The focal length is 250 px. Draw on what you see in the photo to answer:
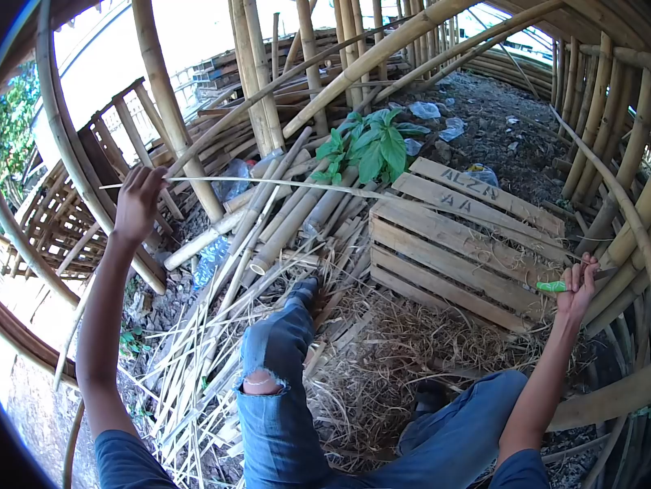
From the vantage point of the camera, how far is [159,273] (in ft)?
3.804

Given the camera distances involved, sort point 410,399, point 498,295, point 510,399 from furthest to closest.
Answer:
point 410,399
point 498,295
point 510,399

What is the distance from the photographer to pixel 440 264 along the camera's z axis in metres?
0.635

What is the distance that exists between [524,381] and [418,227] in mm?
468

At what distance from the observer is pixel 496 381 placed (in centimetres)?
33.6

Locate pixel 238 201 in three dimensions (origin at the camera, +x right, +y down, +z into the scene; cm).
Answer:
(-45.6, -21.9, 123.2)

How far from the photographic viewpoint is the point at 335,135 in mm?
1243

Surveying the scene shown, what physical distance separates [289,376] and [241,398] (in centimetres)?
10.6

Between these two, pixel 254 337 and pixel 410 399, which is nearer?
pixel 254 337

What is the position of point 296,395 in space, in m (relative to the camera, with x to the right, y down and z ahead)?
(-0.058, 0.277, 0.398)

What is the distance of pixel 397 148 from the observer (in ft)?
3.404

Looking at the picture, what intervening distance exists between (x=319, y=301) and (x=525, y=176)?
154.3 cm

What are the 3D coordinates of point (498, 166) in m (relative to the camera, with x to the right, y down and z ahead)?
(1.136, -0.512, 1.308)

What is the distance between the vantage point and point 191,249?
1206 millimetres

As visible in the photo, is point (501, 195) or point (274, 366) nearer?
point (274, 366)

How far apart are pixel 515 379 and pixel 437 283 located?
16.62 inches

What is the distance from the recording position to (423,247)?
641 millimetres

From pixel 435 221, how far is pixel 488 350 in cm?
47.4

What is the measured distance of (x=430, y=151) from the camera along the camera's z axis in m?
1.498

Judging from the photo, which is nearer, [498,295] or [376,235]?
[498,295]

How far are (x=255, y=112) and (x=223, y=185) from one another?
20.45 inches

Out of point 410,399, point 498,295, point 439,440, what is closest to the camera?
point 439,440

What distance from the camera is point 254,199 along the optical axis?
3.862 ft
